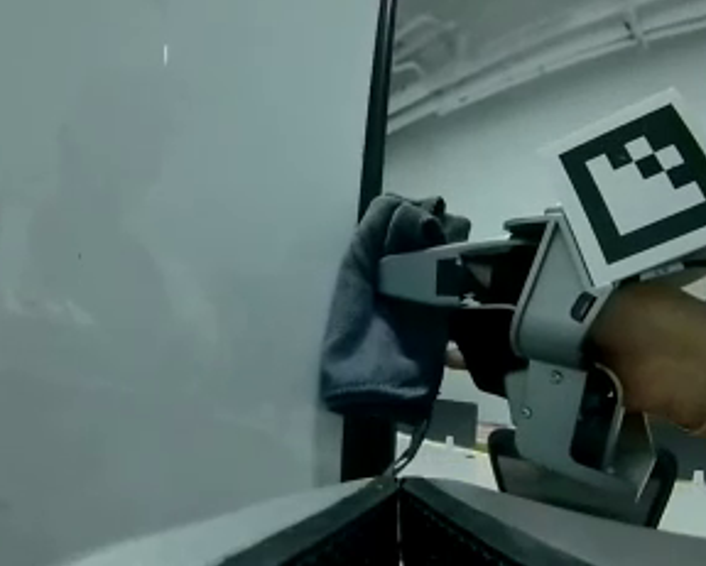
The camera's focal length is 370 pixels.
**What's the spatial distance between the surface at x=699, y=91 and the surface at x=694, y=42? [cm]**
approximately 28.9cm

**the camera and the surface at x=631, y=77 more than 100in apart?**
no

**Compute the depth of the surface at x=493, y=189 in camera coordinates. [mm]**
approximately 1956mm

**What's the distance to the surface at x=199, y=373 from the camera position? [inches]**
approximately 7.0in

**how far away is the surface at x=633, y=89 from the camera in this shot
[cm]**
approximately 143.5cm

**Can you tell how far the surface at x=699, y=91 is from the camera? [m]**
approximately 1.194m

